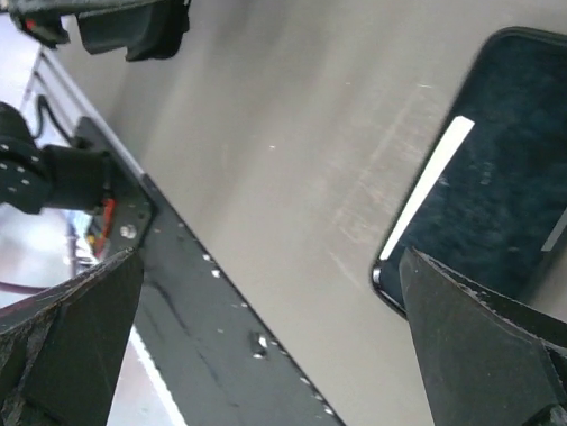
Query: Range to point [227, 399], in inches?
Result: approximately 12.7in
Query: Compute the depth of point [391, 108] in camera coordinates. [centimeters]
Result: approximately 25.6cm
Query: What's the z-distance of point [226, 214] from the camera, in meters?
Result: approximately 0.345m
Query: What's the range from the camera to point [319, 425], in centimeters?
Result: approximately 27.3cm
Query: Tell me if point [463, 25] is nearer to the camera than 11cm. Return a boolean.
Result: false
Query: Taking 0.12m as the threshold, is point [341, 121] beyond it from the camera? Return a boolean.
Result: true
